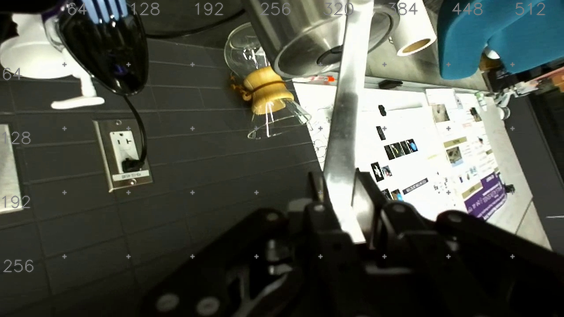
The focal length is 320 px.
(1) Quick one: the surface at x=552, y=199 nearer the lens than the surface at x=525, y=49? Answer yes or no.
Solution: No.
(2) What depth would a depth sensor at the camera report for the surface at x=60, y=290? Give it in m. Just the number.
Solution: 0.40
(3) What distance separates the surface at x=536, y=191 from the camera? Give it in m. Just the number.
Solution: 4.20
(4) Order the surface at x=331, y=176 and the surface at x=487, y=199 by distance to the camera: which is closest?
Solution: surface at x=331, y=176
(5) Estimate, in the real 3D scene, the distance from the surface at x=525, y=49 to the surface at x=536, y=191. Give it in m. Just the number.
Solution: 2.56
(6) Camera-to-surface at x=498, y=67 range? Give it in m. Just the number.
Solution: 4.57
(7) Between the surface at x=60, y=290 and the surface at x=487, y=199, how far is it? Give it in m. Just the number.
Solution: 2.56
